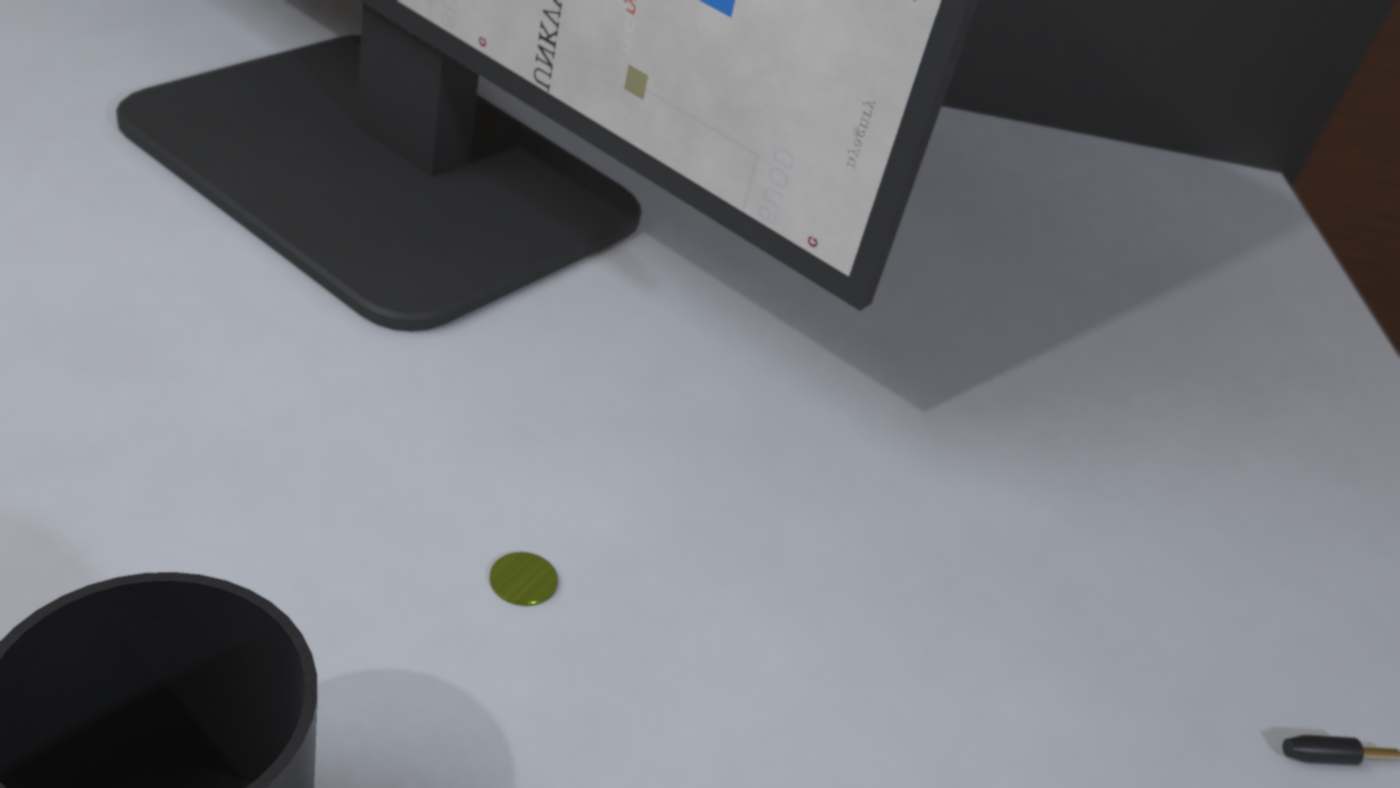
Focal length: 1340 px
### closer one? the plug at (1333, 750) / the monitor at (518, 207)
plug

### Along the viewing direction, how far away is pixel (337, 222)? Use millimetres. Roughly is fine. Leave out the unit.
604

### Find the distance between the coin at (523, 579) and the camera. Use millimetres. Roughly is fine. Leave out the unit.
476

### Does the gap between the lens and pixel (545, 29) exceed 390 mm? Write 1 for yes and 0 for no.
1

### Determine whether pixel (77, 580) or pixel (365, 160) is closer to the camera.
pixel (77, 580)

